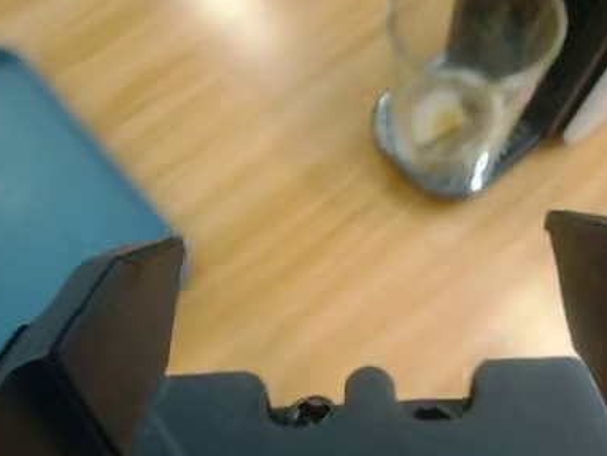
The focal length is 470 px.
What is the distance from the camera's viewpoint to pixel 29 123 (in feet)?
1.100

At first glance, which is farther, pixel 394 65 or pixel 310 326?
pixel 310 326

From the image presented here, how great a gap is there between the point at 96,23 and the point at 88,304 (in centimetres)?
33.4

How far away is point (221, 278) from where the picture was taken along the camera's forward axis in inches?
11.06

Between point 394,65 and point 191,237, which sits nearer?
point 394,65

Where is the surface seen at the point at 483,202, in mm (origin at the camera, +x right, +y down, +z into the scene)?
(108, -16, 275)

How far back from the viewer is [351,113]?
1.016ft

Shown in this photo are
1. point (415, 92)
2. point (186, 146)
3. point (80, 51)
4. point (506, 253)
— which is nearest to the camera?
point (415, 92)

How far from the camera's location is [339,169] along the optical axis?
29.6 centimetres

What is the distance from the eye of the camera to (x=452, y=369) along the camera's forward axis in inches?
9.57

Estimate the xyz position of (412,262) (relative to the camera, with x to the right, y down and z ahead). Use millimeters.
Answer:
(63, 20, 268)

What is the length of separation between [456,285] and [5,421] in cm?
22.9

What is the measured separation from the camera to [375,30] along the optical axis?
1.087 ft

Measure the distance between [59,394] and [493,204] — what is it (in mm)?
251

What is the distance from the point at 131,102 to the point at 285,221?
134mm

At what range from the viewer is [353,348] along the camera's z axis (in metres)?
0.255

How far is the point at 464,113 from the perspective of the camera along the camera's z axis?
0.203 m

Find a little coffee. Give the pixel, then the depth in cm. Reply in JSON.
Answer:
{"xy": [442, 115], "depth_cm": 20.9}

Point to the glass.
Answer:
[475,51]
